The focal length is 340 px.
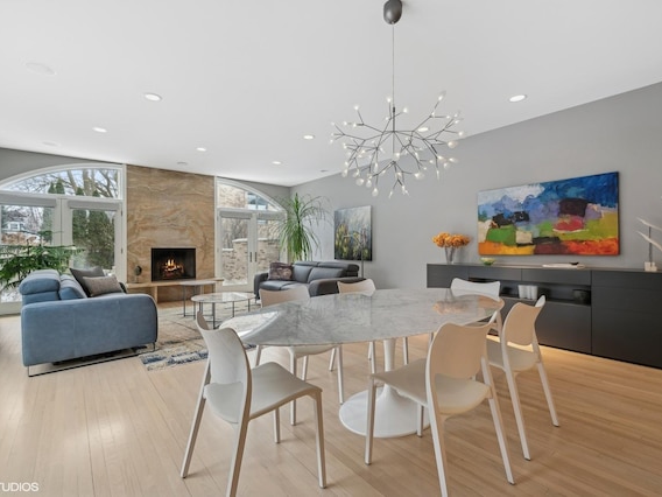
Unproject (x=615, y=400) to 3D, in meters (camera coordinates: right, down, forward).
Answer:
(2.01, 1.07, 2.50)

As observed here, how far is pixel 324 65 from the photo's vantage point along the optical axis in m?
2.90

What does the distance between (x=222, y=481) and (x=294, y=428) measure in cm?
59

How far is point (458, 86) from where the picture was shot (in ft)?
10.9

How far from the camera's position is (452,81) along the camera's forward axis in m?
3.21

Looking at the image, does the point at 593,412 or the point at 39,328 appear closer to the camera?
the point at 593,412

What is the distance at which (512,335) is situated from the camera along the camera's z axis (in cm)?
192

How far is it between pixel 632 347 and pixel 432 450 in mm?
2569

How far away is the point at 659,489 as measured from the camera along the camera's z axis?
1.61 metres

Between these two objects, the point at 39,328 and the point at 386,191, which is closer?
the point at 39,328

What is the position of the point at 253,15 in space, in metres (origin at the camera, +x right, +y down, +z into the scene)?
(-0.52, -1.56, 2.25)

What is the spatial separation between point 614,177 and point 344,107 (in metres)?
2.87

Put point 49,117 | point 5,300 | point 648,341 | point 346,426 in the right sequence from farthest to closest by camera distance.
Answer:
point 5,300 → point 49,117 → point 648,341 → point 346,426

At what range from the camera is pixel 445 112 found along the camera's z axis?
397 cm

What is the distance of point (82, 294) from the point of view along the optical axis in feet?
11.2

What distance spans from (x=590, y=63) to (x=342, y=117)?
7.65 ft

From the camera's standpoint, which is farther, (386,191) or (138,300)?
(386,191)

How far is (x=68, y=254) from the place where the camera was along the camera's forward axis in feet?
15.8

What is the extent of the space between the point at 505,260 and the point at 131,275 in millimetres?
6262

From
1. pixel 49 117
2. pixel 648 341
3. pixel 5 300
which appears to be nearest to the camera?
pixel 648 341

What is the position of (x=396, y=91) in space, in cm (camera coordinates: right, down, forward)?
(65, -156, 341)

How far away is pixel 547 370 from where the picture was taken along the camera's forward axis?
3104 millimetres

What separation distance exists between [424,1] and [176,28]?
1696 millimetres
